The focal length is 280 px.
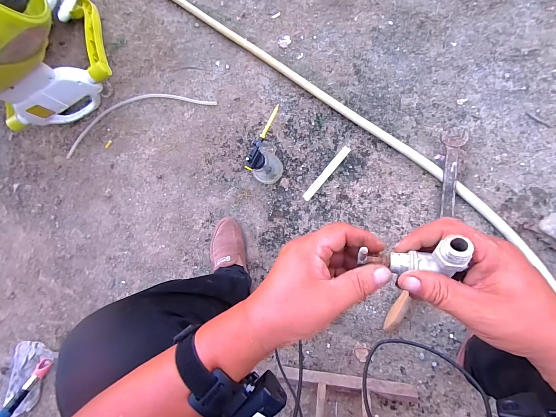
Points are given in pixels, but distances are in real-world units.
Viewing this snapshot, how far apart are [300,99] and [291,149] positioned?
0.443ft

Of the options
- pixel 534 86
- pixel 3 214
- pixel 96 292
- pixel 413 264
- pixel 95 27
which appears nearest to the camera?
pixel 413 264

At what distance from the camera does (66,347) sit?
33.8 cm

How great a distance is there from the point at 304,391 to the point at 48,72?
1.038 metres

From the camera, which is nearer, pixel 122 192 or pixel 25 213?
pixel 122 192

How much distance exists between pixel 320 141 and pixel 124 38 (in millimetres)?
683

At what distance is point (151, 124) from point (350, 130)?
589 mm

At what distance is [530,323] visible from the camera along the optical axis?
0.645 feet

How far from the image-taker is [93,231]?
93.1 centimetres

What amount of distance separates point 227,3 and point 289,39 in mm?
225

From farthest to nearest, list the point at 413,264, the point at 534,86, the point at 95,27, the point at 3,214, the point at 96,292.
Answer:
the point at 3,214
the point at 96,292
the point at 95,27
the point at 534,86
the point at 413,264

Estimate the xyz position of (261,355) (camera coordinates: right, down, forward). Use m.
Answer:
(-0.015, 0.132, 0.252)

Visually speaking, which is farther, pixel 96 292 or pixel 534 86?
pixel 96 292

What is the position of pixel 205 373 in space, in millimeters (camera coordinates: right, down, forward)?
(-63, 145, 245)

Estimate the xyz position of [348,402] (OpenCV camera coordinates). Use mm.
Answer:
(173, 475, 686)

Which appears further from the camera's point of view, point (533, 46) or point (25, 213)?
point (25, 213)

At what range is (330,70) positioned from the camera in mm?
735

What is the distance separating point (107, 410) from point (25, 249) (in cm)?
108.4

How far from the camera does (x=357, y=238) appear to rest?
26.0cm

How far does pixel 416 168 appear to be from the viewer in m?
0.677

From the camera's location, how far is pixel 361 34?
719mm

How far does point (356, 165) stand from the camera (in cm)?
71.8

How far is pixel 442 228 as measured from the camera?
0.231 meters
